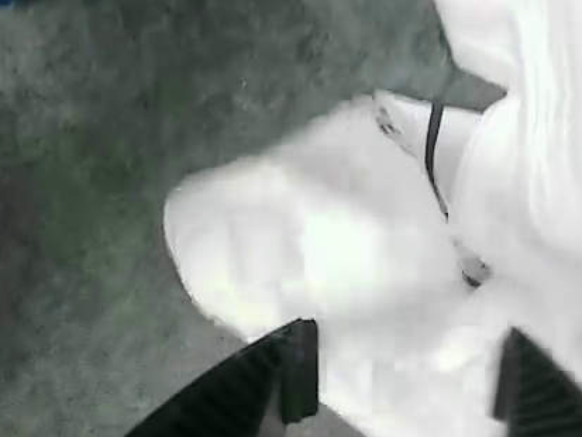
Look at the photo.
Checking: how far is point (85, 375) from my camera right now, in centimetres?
~25.7 centimetres

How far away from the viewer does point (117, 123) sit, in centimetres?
~23.0 centimetres

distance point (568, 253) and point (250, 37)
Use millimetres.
~135 millimetres

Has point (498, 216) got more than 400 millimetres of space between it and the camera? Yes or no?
no

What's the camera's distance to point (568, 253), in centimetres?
~22.0 centimetres

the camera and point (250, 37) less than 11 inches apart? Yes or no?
yes

